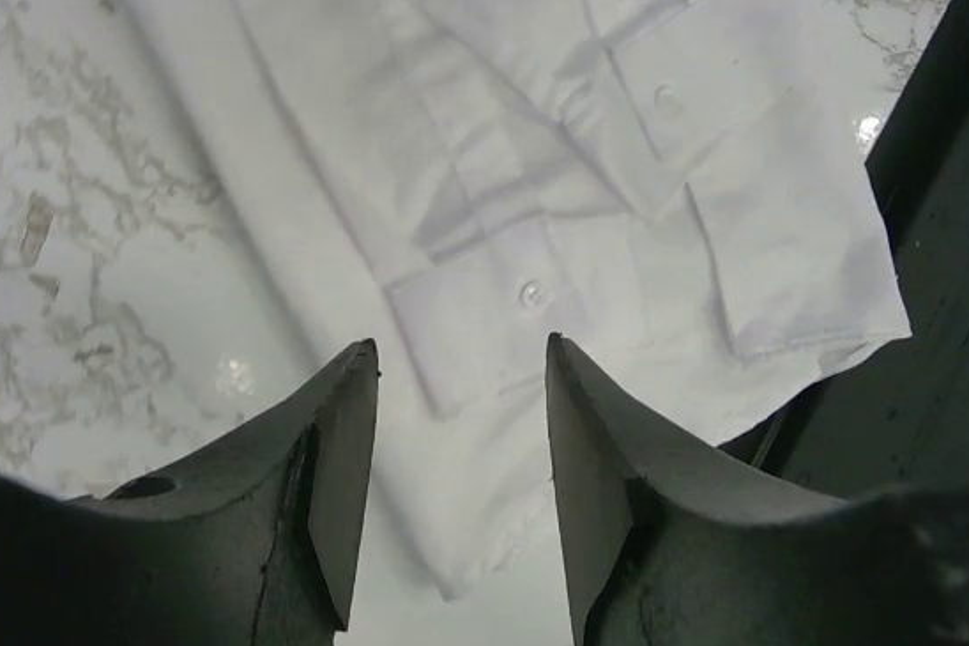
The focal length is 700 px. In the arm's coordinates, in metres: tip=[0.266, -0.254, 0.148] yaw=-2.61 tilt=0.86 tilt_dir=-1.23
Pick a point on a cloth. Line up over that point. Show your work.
Cloth: pixel (501, 91)
Spot straight below the gripper: (392, 301)
Error right in the picture ≈ 0.045 m
Error up in the picture ≈ 0.087 m
Picture right, in the arm's axes = (cos(yaw), sin(yaw)) = (cos(-2.61), sin(-2.61)) = (-0.862, -0.507)
Picture up, in the arm's axes = (-sin(yaw), cos(yaw)) = (0.507, -0.862)
Move = error right × picture right + error up × picture up = 0.045 × (-0.862, -0.507) + 0.087 × (0.507, -0.862) = (0.005, -0.098) m
Goal = tip + move = (0.266, -0.254) + (0.005, -0.098) = (0.271, -0.352) m
Length of the move = √(0.005² + (-0.098)²) = 0.098 m
Already lined up (within 0.02 m)? 0.098 ≥ 0.02, so no
